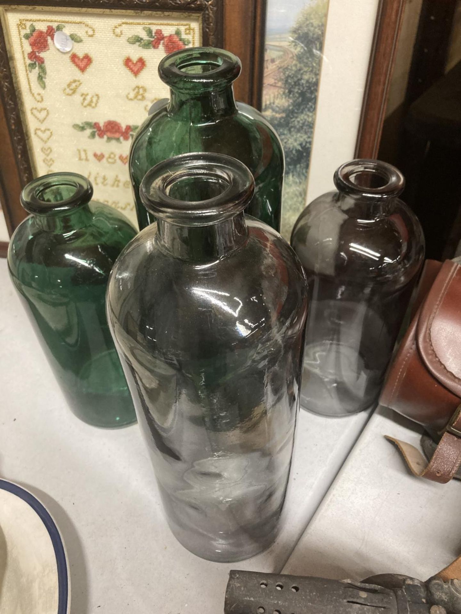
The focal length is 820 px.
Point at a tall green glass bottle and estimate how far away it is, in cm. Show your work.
Pixel: (72, 290)
Edge pixels: (52, 174), (98, 425)
Span in the image = √((98 − 52)² + (425 − 174)²) = 255 px
True span ≈ 18.8 cm
Depth = focal length × true span ÷ span in the image = 820 × 18.8 ÷ 255 = 60.5 cm
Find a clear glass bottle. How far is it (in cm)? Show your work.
Pixel: (211, 353)
Edge pixels: (193, 153), (230, 559)
Span in the image = √((230 − 193)² + (559 − 153)²) = 408 px
True span ≈ 23.7 cm
Depth = focal length × true span ÷ span in the image = 820 × 23.7 ÷ 408 = 47.6 cm
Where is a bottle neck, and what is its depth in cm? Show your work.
Pixel: (203, 239)
Edge pixels: (160, 242), (247, 235)
Span in the image = √((247 − 160)² + (242 − 235)²) = 87 px
True span ≈ 4.8 cm
Depth = focal length × true span ÷ span in the image = 820 × 4.8 ÷ 87 = 45.2 cm
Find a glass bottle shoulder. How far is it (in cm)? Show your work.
Pixel: (209, 289)
Edge pixels: (108, 291), (303, 285)
Span in the image = √((303 − 108)² + (291 − 285)²) = 195 px
True span ≈ 11.0 cm
Depth = focal length × true span ÷ span in the image = 820 × 11.0 ÷ 195 = 46.3 cm
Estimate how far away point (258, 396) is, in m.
0.497
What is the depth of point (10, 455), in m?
0.659
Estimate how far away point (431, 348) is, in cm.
60.2
